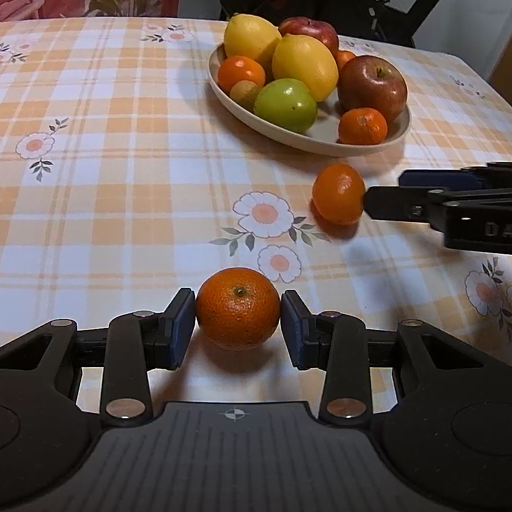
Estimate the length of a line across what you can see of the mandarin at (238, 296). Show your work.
Physical size ≈ 3.5 cm
Edges: (238, 267), (238, 350)
Size in the image = 350 − 267 = 83 px
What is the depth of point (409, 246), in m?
0.246
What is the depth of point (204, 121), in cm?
29.8
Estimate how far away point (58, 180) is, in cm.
23.4
